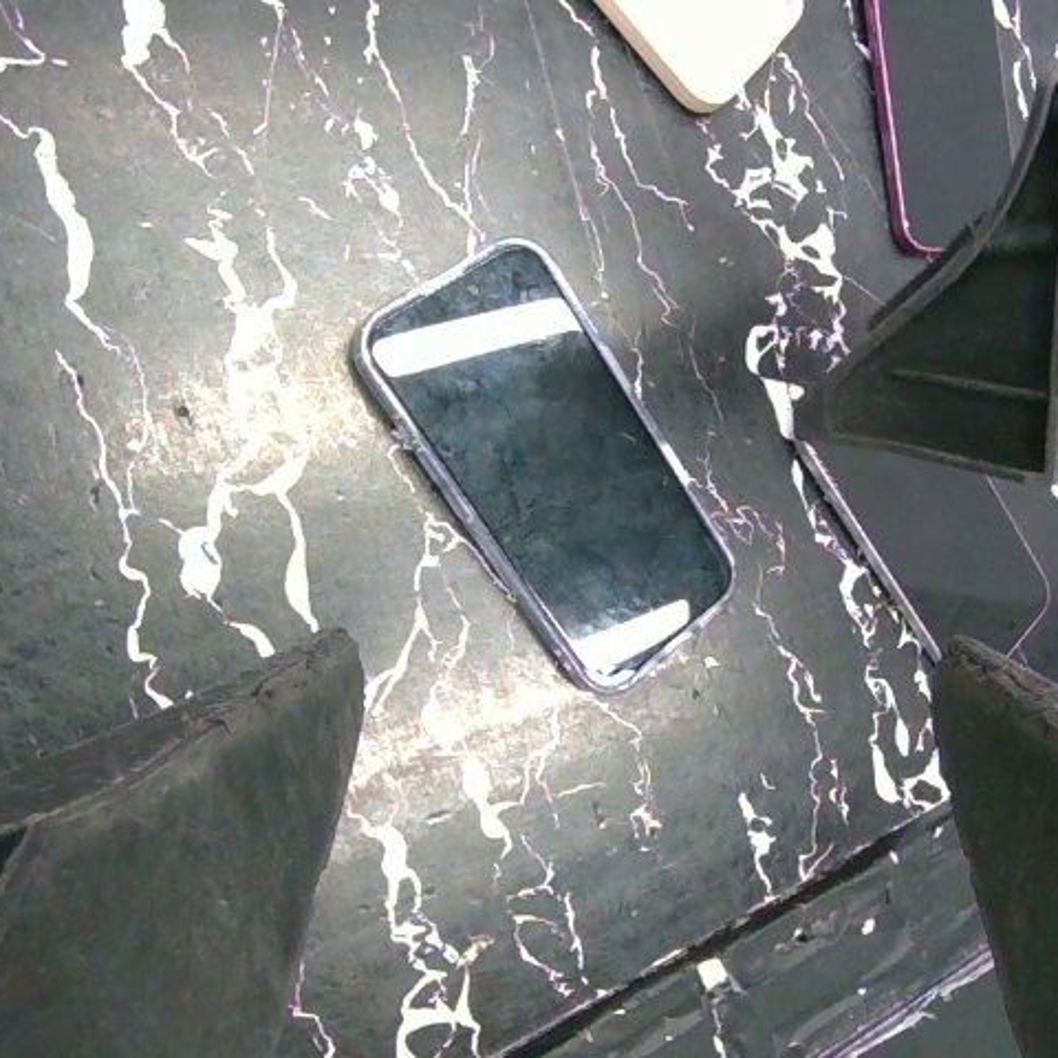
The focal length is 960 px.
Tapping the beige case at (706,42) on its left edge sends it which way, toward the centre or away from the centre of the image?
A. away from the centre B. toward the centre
A
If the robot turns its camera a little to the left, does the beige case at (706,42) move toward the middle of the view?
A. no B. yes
A
